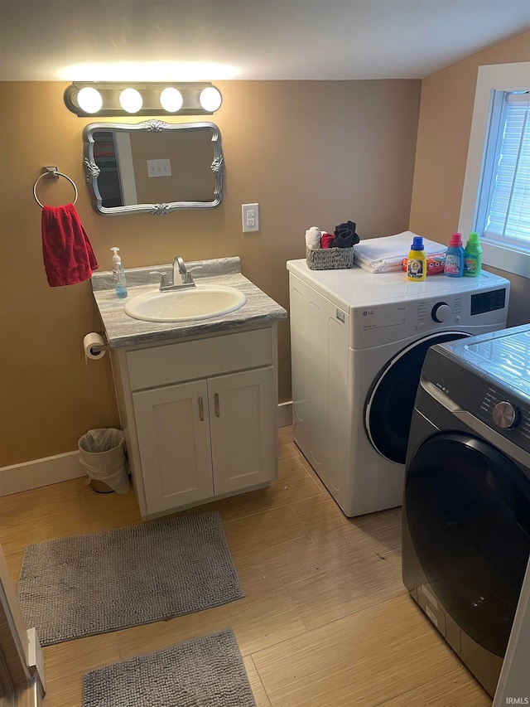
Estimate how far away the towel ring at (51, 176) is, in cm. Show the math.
Opposite edges: (32, 189), (78, 189)
Physical span: about 16.7 cm
Span in pixels = 78 - 32 = 46 px
Focal length: about 530 px
Depth = focal length * physical span / span in pixels = 530 * 16.7 / 46 = 192.4 cm
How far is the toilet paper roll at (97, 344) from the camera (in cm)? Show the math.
Opposite edges: (95, 332), (95, 360)
Physical span: about 10.6 cm
Span in pixels = 360 - 332 = 28 px
Depth = focal length * physical span / span in pixels = 530 * 10.6 / 28 = 200.6 cm
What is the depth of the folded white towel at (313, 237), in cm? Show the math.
Opposite edges: (313, 226), (313, 250)
Physical span: about 9.6 cm
Span in pixels = 250 - 226 = 24 px
Depth = focal length * physical span / span in pixels = 530 * 9.6 / 24 = 212.0 cm
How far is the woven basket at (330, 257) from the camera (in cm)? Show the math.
Opposite edges: (305, 260), (353, 257)
Physical span: about 19.3 cm
Span in pixels = sqrt((353 - 305)^2 + (260 - 257)^2) = 48 px
Depth = focal length * physical span / span in pixels = 530 * 19.3 / 48 = 213.1 cm
